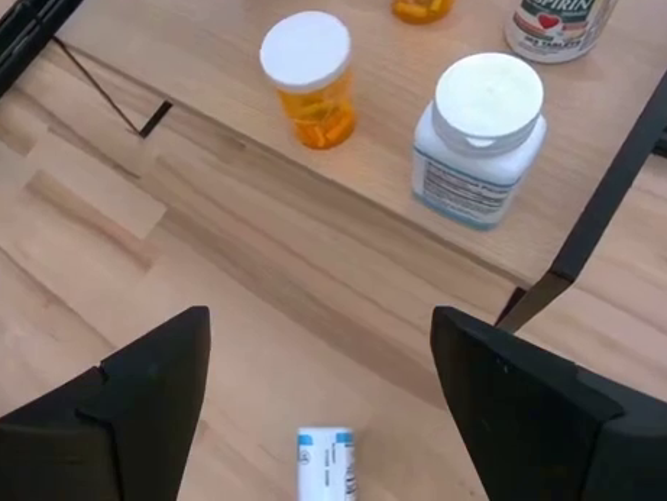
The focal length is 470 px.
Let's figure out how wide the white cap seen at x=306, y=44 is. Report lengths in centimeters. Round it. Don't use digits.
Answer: four centimetres
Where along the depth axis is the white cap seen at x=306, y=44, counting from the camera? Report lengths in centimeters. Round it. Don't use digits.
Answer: twenty-three centimetres
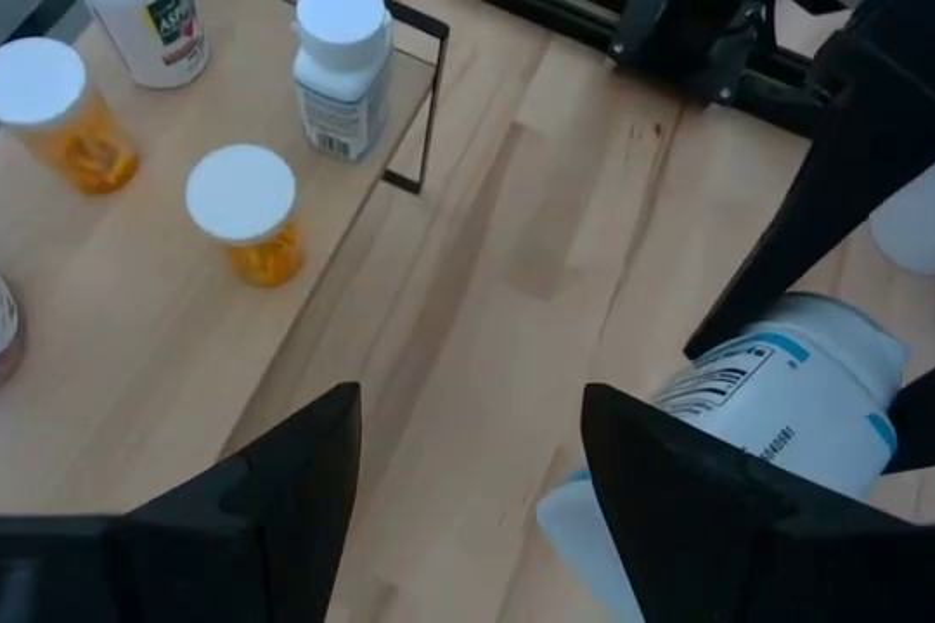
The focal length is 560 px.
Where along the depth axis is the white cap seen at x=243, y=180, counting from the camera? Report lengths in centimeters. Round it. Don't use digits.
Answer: twenty-three centimetres
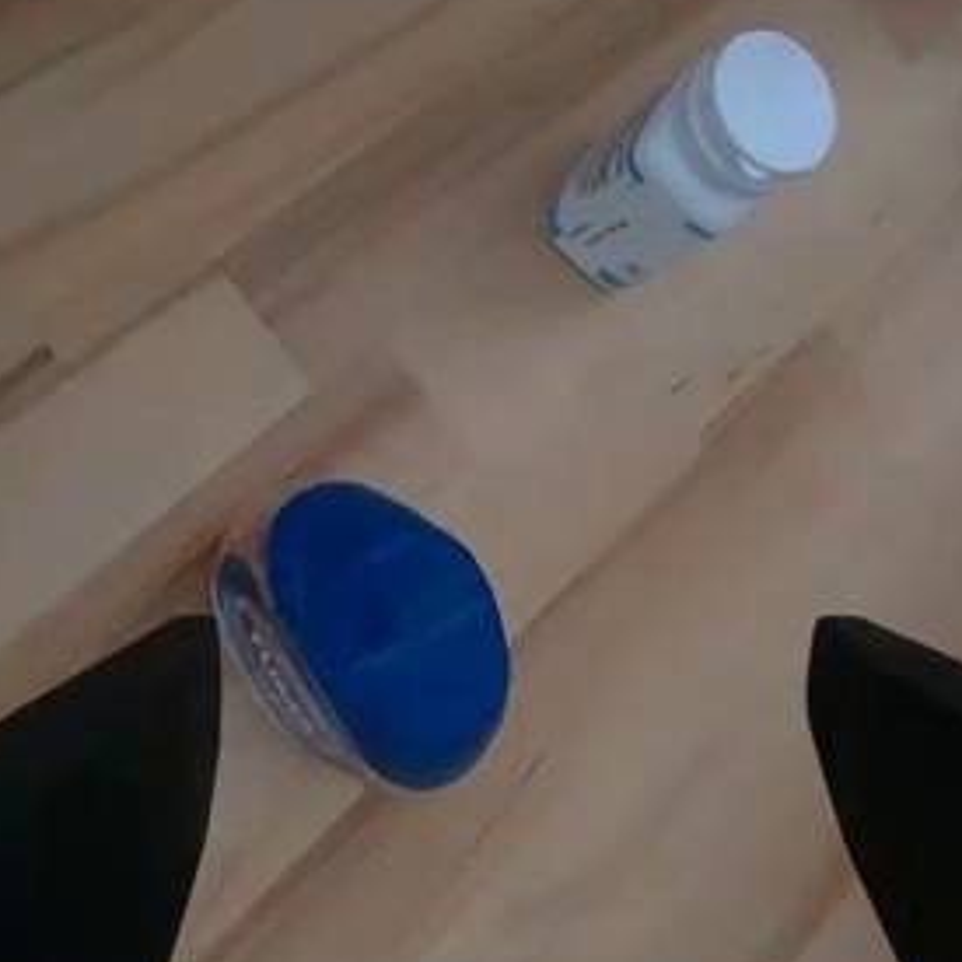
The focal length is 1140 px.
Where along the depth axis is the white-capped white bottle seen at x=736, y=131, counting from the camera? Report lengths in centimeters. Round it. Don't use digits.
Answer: twenty-eight centimetres
